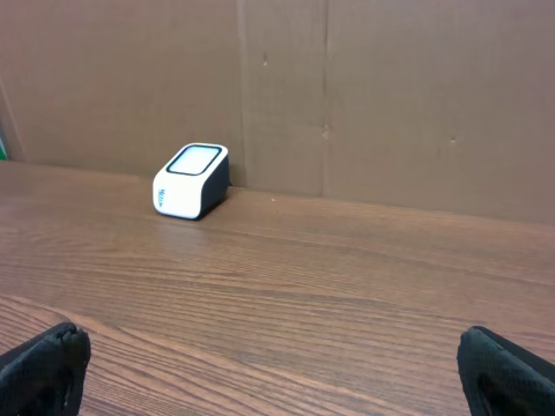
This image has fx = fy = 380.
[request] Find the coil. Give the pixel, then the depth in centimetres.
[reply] no coil in this image
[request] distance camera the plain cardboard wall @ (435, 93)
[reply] around 52.8 centimetres
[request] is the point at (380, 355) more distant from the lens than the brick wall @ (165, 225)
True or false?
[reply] not in view
